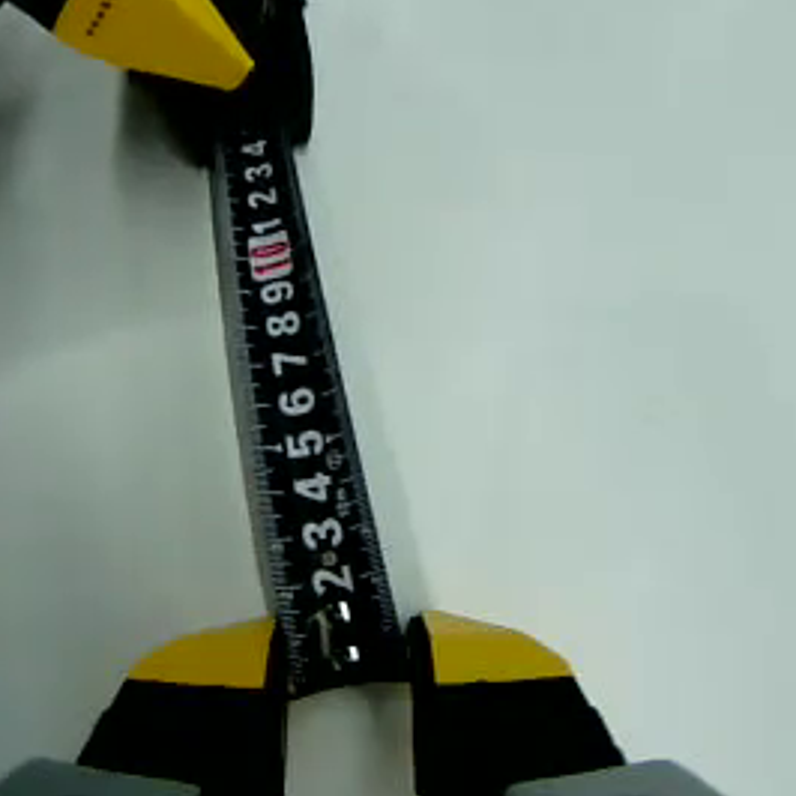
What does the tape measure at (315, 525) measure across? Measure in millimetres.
23 mm
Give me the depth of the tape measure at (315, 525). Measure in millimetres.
122 mm
